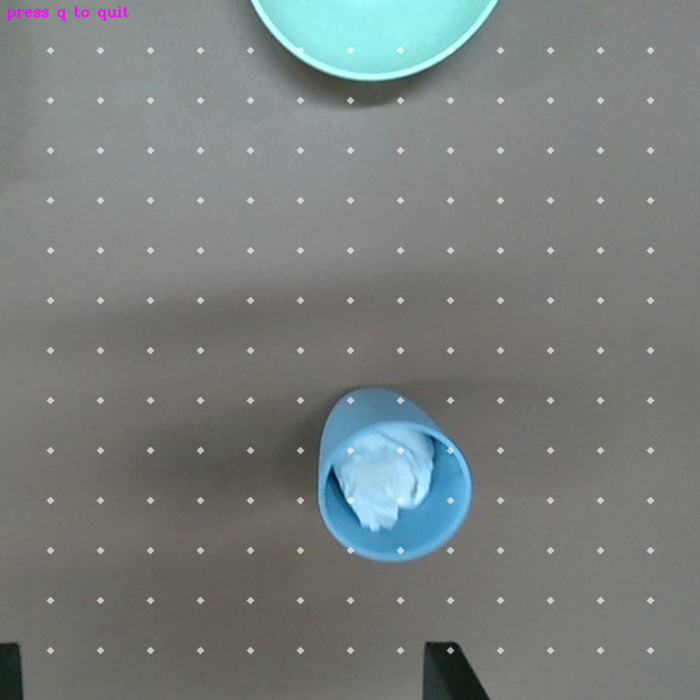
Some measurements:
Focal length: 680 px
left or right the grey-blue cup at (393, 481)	Right.
